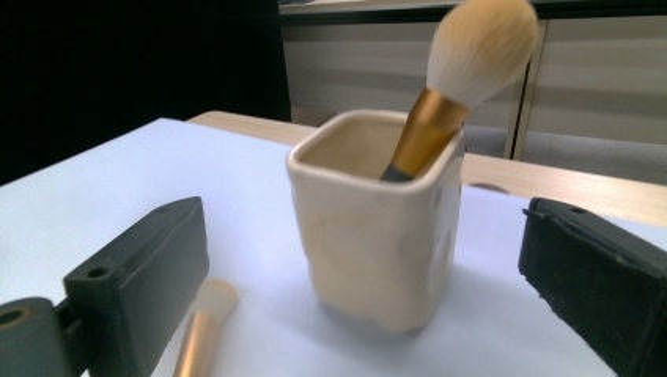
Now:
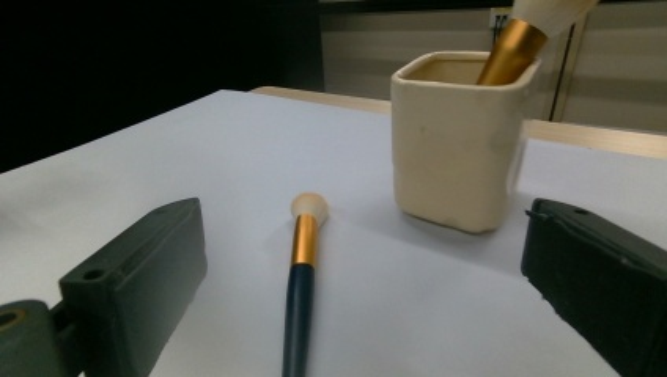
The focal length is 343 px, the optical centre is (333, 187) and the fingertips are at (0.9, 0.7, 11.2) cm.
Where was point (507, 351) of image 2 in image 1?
out of view
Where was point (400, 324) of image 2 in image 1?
out of view
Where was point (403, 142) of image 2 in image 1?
[307, 232]
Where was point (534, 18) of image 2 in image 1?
[448, 88]
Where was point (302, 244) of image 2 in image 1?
[190, 355]
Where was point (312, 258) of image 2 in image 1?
[199, 372]
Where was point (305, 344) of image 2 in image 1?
out of view
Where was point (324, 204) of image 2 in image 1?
[231, 292]
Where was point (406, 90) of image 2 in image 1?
[299, 178]
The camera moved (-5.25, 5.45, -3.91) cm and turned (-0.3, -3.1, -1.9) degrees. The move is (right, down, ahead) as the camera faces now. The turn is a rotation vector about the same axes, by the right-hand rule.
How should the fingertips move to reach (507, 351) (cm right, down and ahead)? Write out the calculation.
Match in image 1: out of view, so can't triangulate
Estimated depth ≈ 17.1 cm
Right of the camera = (x − centre x) × depth ÷ focal length = (507 − 333) × 17.1 ÷ 343 = 8.7 cm
Down from the camera = (y − centre y) × depth ÷ focal length = (351 − 187) × 17.1 ÷ 343 = 8.2 cm
Offset = (right, down, depth) − fingertips = (8.7, 8.2, 17.1) − (0.9, 0.7, 11.2) = (7.8, 7.5, 5.9) cm
Would closing now pinch that exact spot? no
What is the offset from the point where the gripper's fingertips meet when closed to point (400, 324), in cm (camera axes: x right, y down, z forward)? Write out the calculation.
Match in image 1: out of view, so can't triangulate
Estimated depth ≈ 19.2 cm
Right of the camera = (x − centre x) × depth ÷ focal length = (400 − 333) × 19.2 ÷ 343 = 3.8 cm
Down from the camera = (y − centre y) × depth ÷ focal length = (324 − 187) × 19.2 ÷ 343 = 7.7 cm
Offset = (right, down, depth) − fingertips = (3.8, 7.7, 19.2) − (0.9, 0.7, 11.2) = (2.9, 7.0, 8.0) cm
Would closing now pinch that exact spot? no
